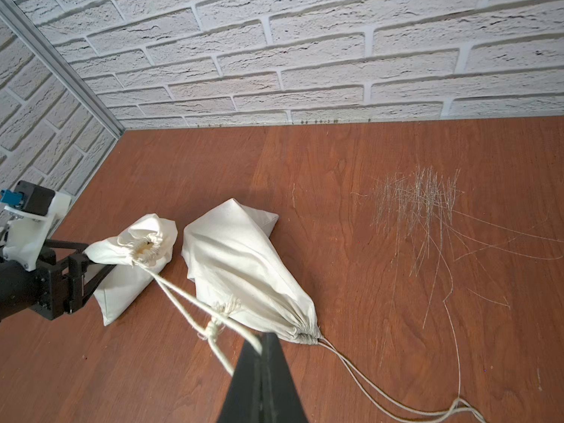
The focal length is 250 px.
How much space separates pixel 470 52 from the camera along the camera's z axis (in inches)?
16.86

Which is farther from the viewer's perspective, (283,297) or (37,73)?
(37,73)

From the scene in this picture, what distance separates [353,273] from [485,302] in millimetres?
159

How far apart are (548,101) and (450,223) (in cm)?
27.9

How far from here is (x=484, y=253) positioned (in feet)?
1.22

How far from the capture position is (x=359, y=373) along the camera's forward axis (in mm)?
333

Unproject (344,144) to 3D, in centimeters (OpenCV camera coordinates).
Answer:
(12.6, -12.9, 53.1)

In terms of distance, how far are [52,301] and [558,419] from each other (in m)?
0.55

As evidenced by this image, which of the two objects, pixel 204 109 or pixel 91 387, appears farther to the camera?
pixel 204 109

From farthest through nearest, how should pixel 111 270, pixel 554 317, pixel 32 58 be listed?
pixel 32 58 → pixel 111 270 → pixel 554 317

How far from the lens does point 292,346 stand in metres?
0.36

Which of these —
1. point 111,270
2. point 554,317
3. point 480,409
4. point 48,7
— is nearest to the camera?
point 480,409

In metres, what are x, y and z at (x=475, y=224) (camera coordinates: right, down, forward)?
(0.280, 0.017, 0.393)

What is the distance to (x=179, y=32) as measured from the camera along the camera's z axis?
1.649 feet

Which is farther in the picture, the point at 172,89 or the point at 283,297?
the point at 172,89

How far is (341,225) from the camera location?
441 millimetres

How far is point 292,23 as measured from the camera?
446 millimetres

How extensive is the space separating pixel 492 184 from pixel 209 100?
59.6 cm

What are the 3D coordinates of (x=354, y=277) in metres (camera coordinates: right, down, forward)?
(0.106, 0.092, 0.393)

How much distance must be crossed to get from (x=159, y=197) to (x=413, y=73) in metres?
0.58

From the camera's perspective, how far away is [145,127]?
0.77 m

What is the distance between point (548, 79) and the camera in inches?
17.09

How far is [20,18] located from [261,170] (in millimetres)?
675
